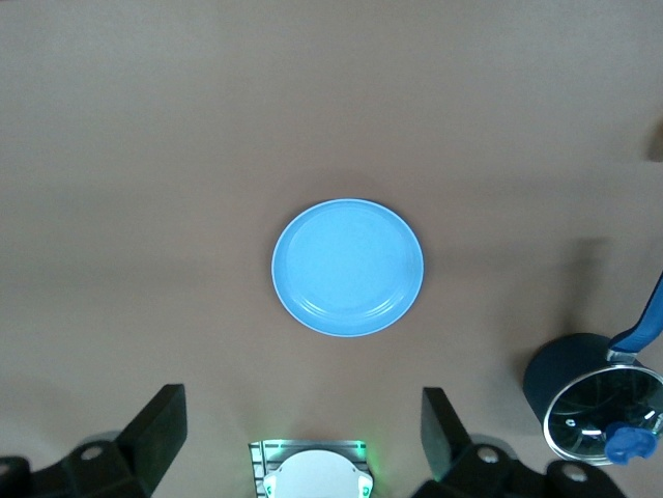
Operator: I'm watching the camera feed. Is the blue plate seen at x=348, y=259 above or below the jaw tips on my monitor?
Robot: Above
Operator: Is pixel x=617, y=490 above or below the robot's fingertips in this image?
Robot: Below
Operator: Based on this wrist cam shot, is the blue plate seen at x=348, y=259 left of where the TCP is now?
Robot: No
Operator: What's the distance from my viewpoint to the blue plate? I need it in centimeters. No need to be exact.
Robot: 54
